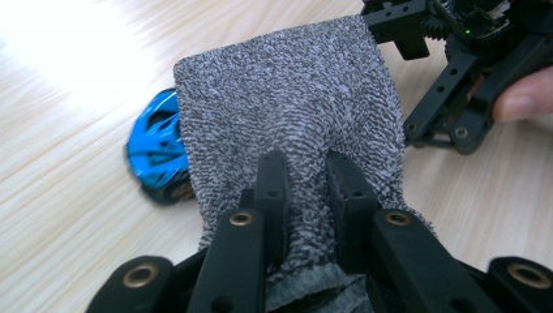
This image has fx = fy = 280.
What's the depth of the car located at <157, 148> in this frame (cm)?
15.9 centimeters.
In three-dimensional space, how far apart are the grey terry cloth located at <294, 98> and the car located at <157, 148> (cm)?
9.2 centimeters.
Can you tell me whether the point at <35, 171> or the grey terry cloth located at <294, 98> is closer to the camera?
The grey terry cloth located at <294, 98>.
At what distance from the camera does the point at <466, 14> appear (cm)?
14.4 centimeters.
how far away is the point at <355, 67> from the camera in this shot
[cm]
11.6 centimeters.
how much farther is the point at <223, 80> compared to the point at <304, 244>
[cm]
4.3 centimeters.
